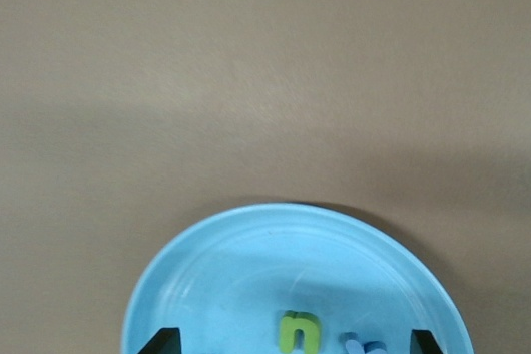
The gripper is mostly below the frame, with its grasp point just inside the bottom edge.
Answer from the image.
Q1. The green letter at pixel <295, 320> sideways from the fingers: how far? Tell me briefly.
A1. Just about 4 millimetres to the left.

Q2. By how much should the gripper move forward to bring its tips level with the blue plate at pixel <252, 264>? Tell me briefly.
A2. Something like 66 millimetres.

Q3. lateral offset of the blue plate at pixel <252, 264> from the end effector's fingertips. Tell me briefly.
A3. Should be 29 millimetres to the left.

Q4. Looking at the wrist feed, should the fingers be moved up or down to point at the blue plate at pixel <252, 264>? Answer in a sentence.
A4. Head up to aim at the blue plate at pixel <252, 264>.

